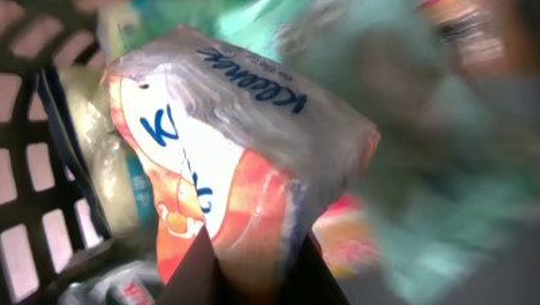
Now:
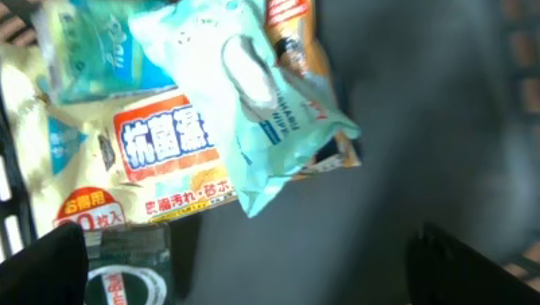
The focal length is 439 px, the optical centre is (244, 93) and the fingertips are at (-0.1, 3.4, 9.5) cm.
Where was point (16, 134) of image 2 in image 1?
[95, 176]
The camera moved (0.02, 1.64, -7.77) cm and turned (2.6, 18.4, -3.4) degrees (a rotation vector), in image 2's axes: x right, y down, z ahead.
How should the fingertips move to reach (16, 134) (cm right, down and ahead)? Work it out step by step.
Same point in image 1: (95, 176)
Lens distortion: small
Corrected for the turn = (95, 176) rotated by (-2.6, -18.4, 3.4) degrees = (-98, 199)
Parallax in x = -98 - 16 = -114 px
Pixels from centre = -98 - 244 = -342 px
Depth = (focal length · move right - pixels from centre · move ahead) / parallax = (439 · 0.02 - (-342) · (-7.77)) / (-114) = (8.78 - 2657.34) / (-114) = -2648.56 / (-114) = 23.2 cm
Right of the camera = (x - centre x) · depth / focal length = (16 - 244) · 23.2 / 439 = -12.0 cm
Down from the camera = (y - centre y) · depth / focal length = (134 - 93) · 23.2 / 439 = 2.2 cm
From the fingertips = (right, down, depth) - fingertips = (-12.0, 2.2, 23.2) - (-0.1, 3.4, 9.5) = (-11.9, -1.2, 13.7) cm
Would closing now pinch that exact spot? no
